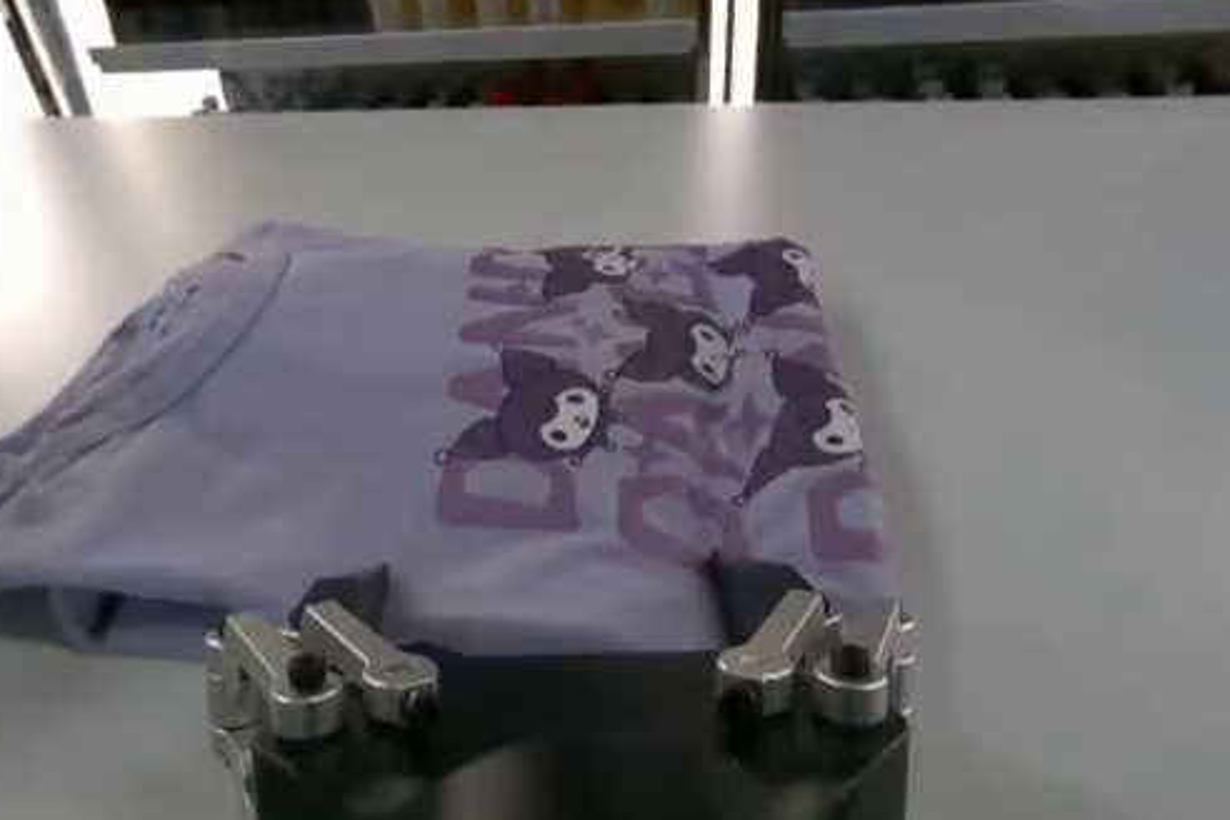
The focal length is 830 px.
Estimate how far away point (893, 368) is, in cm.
30.0
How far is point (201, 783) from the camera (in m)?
0.201
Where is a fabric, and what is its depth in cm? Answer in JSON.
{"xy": [518, 426], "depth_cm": 25.4}
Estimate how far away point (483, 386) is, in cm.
27.1
